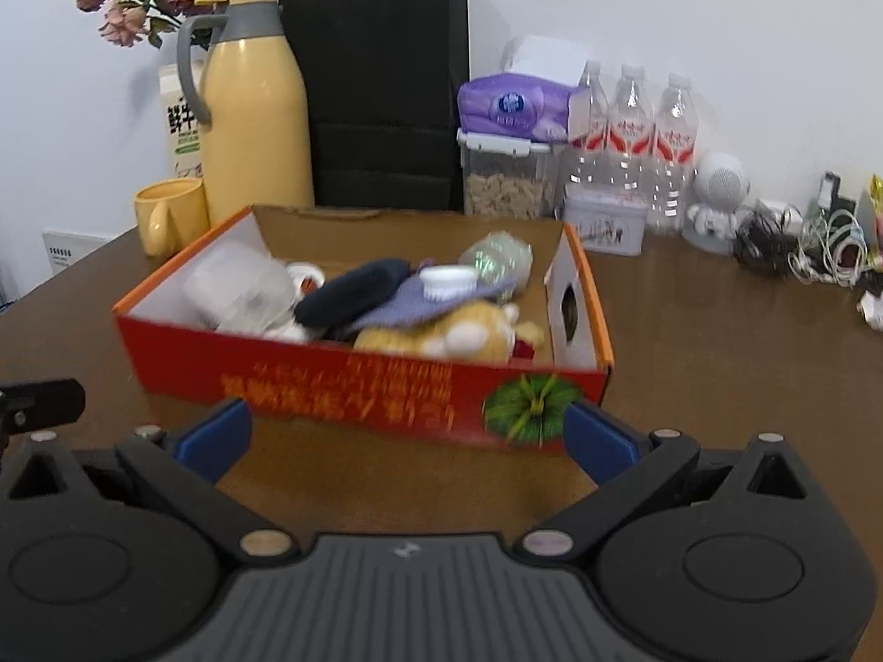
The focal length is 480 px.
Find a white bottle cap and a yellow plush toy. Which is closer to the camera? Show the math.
White bottle cap: at (441, 281), depth ≈ 31.7 cm
Yellow plush toy: at (477, 331), depth ≈ 27.1 cm
Comparison: 27.1 < 31.7
Closer to the camera: yellow plush toy
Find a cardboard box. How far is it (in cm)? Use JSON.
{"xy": [448, 401], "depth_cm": 26.8}
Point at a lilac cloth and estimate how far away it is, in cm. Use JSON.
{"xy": [409, 308], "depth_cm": 29.4}
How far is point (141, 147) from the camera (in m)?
0.869
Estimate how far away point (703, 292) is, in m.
0.459
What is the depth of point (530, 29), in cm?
57.3
